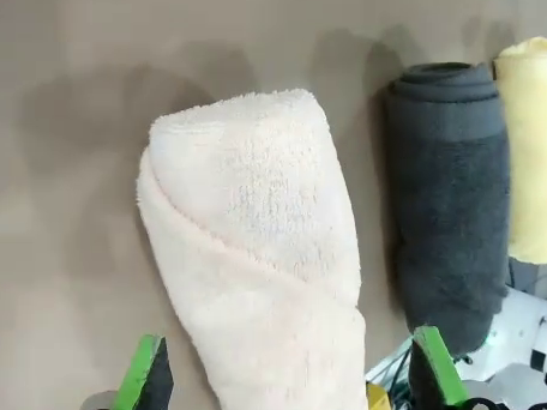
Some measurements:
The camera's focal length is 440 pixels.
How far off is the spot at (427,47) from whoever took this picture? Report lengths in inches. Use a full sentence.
Along the camera's viewing axis, the spot at (427,47) is 11.5in out.

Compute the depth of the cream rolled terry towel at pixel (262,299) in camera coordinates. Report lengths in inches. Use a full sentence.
Along the camera's viewing axis, the cream rolled terry towel at pixel (262,299) is 6.1in out.

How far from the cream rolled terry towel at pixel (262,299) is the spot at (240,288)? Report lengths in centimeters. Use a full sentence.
The estimated distance from the cream rolled terry towel at pixel (262,299) to the spot at (240,288) is 0.9cm.

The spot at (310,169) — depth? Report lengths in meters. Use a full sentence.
Along the camera's viewing axis, the spot at (310,169) is 0.150m out.

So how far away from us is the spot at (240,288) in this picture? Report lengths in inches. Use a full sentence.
From where the picture was taken, the spot at (240,288) is about 6.0in away.

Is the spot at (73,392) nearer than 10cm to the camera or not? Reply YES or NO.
NO

